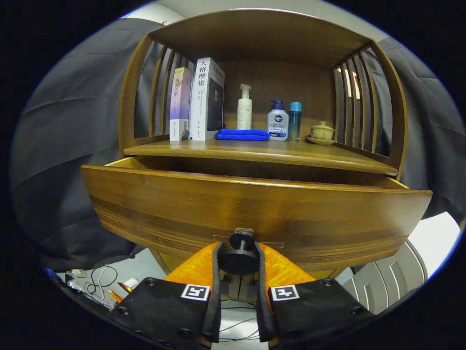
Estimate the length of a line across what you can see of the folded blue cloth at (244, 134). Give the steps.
Actual size ≈ 13.1 cm
Endpoints: (217, 134), (269, 135)
Size in the image = √((269 − 217)² + (135 − 134)²) = 52 px
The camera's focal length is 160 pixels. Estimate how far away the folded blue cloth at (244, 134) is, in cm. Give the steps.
Depth = focal length × actual size / size in the image = 160 × 13.1 / 52 = 40.3 cm
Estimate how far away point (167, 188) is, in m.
0.14
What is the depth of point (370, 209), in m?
0.12
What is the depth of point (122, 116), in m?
0.22
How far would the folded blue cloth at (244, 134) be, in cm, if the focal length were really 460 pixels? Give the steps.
Depth = focal length × actual size / size in the image = 460 × 13.1 / 52 = 115.9 cm
